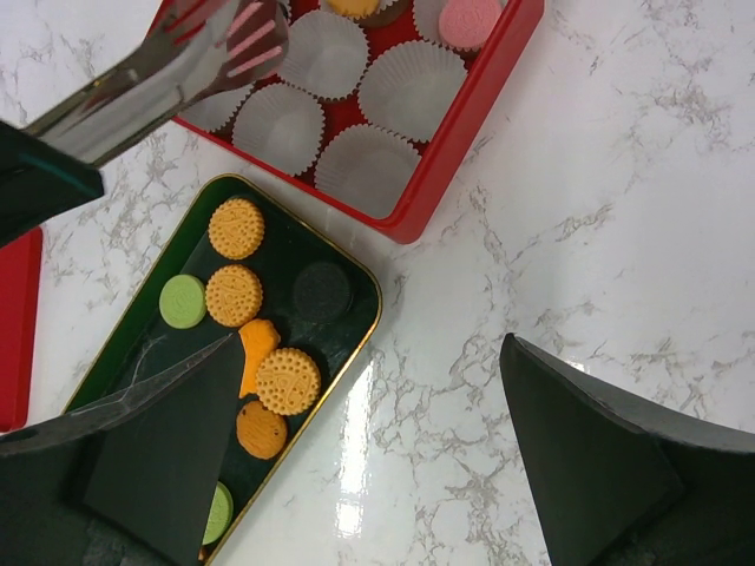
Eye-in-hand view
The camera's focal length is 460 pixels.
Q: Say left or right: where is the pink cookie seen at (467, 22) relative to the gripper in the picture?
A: Right.
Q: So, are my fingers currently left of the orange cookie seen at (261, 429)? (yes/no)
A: No.
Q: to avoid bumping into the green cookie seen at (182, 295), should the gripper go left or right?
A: Right.
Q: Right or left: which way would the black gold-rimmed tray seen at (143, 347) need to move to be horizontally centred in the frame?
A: Right.
